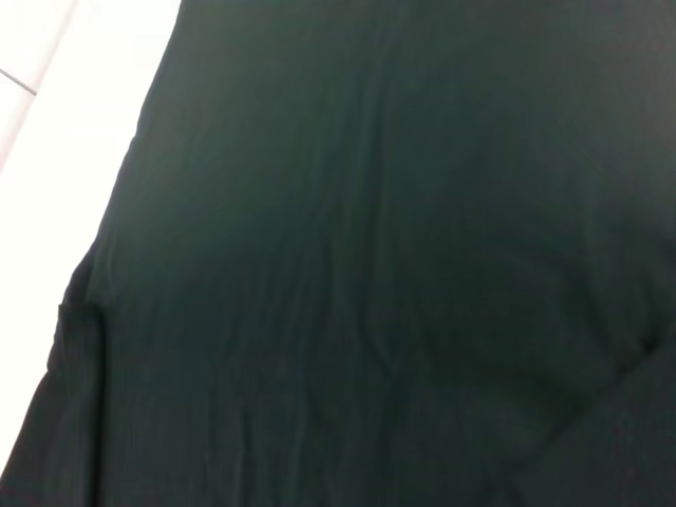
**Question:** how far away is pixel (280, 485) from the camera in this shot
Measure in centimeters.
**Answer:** 36.2 cm.

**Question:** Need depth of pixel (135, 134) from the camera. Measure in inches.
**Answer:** 25.8 in.

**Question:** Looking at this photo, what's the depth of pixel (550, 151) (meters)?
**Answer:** 0.356 m.

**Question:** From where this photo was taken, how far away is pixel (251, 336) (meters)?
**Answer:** 0.427 m.

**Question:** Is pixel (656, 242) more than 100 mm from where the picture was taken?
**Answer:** Yes.

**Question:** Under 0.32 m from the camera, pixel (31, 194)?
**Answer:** No.

